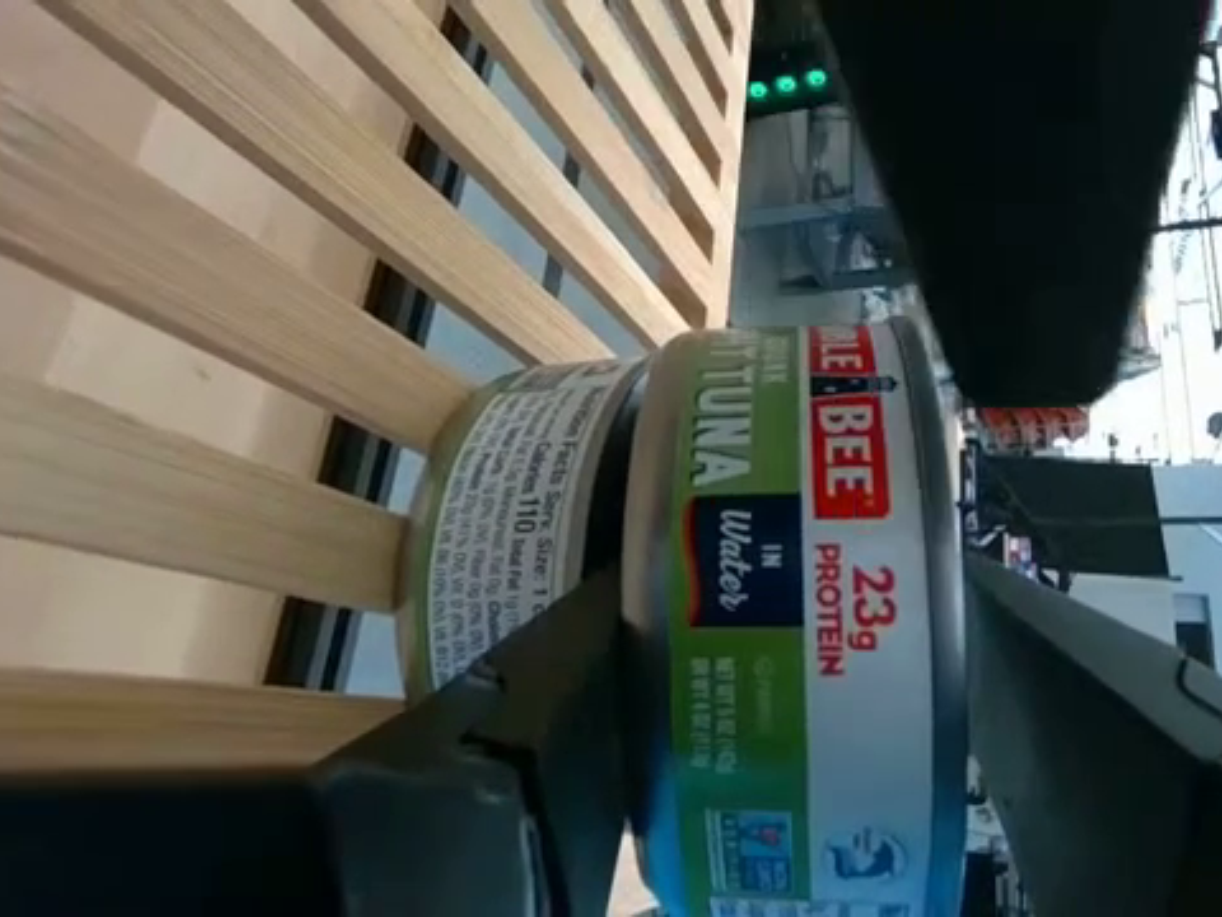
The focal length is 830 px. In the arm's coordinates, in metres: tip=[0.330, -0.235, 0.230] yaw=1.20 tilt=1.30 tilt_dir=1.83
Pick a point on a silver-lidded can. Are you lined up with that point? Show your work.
Silver-lidded can: at (793, 520)
Going straight down, the gripper lands at: (413, 606)
Offset right in the picture ≈ -0.021 m, ignoring height (the point only appears right of the landing spot because of the viewpoint)
Offset up in the picture ≈ 0.006 m
Picture right, in the arm's axes = (cos(yaw), sin(yaw)) = (cos(1.20), sin(1.20)) = (0.362, 0.932)
Picture up, in the arm's axes = (-sin(yaw), cos(yaw)) = (-0.932, 0.362)
Move = offset right · picture right + offset up · picture up = -0.021 · (0.362, 0.932) + 0.006 · (-0.932, 0.362) = (-0.013, -0.017) m
New position = tip + move = (0.330, -0.235) + (-0.013, -0.017) = (0.317, -0.252) m
Distance to move = √((-0.013)² + (-0.017)²) = 0.021 m
Lined up (within 0.02 m)? 0.021 ≥ 0.02, so no
